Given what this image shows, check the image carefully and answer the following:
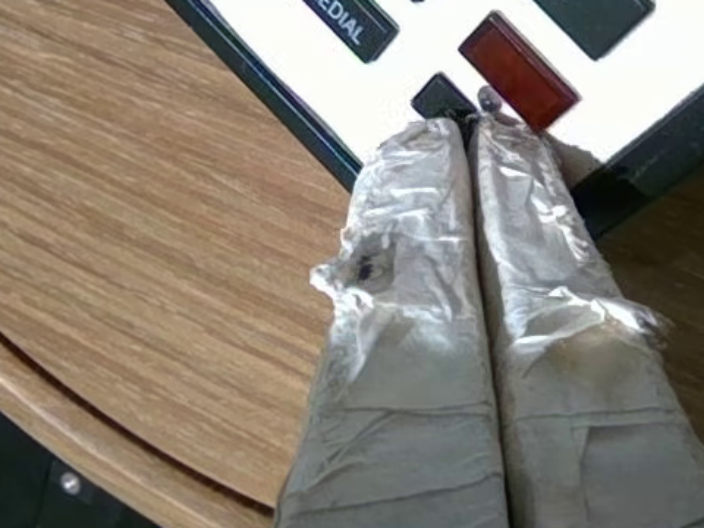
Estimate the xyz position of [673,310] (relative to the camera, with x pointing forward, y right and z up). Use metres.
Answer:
(0.152, 0.052, -0.007)

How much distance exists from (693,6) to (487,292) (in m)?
0.036

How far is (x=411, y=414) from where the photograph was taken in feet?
0.284

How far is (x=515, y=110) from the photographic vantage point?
0.112m

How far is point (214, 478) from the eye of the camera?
0.767 feet

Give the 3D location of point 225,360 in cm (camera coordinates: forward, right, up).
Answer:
(21.2, -2.8, -2.1)

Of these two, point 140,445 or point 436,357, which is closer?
point 436,357

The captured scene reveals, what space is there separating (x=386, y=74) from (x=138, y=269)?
0.110m

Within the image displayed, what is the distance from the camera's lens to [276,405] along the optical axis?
0.209 m

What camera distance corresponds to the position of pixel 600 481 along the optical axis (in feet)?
0.264

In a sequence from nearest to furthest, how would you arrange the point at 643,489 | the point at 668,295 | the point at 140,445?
the point at 643,489 → the point at 668,295 → the point at 140,445

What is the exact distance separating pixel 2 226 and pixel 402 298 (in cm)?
16.4

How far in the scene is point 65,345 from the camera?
0.244 meters

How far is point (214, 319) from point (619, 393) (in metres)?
0.133

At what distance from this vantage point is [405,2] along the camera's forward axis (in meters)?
0.113

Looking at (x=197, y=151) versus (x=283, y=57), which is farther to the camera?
(x=197, y=151)

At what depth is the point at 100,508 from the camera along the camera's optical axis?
0.492 m

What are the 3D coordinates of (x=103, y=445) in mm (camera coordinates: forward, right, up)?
(251, -65, -47)

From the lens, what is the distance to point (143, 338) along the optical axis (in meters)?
0.225

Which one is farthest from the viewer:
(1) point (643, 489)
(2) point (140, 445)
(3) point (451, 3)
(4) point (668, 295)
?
(2) point (140, 445)

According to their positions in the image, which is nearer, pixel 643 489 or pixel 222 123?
pixel 643 489

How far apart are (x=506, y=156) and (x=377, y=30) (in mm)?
23

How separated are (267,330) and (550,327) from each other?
0.113 m
